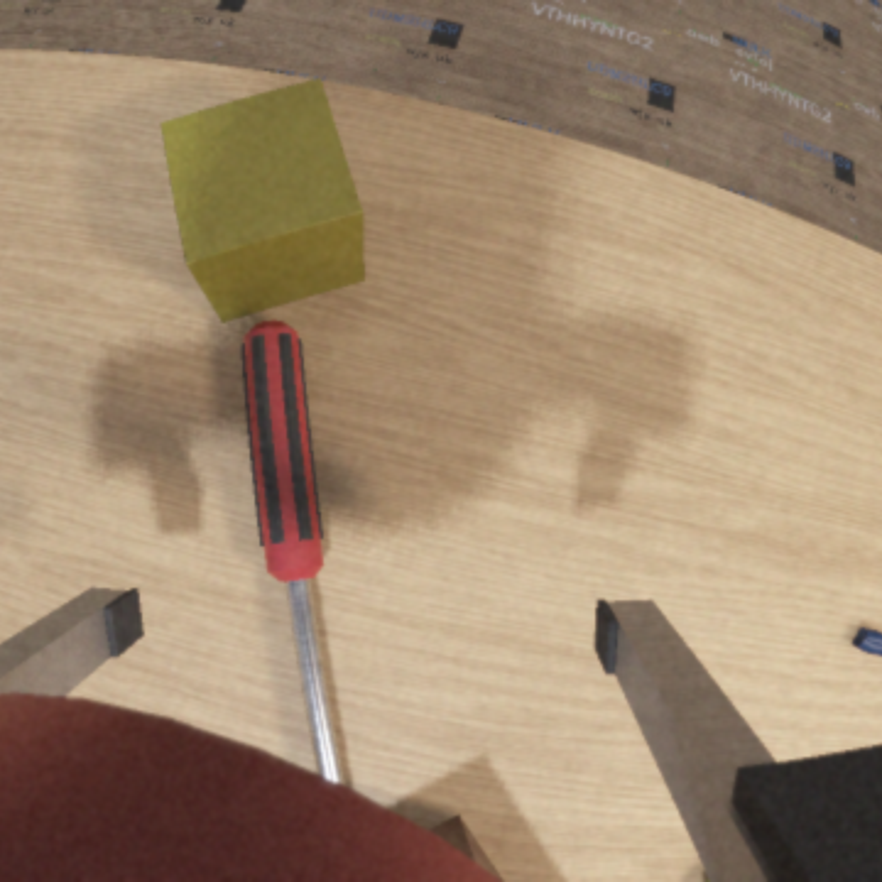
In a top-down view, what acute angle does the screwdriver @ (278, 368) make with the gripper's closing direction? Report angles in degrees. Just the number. 81
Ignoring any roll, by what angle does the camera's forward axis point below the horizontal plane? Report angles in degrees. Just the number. 79
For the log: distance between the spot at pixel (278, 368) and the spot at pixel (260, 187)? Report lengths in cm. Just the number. 5
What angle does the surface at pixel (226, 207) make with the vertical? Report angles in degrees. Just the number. 90
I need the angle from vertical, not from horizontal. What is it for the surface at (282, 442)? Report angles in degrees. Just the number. 81
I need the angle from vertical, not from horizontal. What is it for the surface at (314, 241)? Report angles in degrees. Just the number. 0
